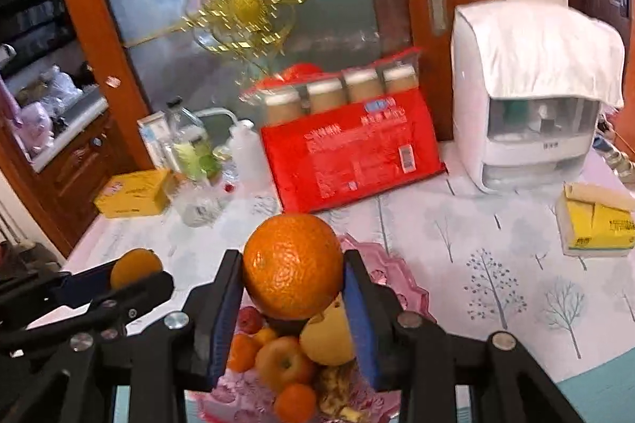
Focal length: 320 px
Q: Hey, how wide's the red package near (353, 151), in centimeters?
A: Something like 15.0 cm.
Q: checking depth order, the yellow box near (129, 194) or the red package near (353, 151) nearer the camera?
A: It looks like the red package is nearer.
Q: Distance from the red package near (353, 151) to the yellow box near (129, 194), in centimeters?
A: I'd say 47.9 cm.
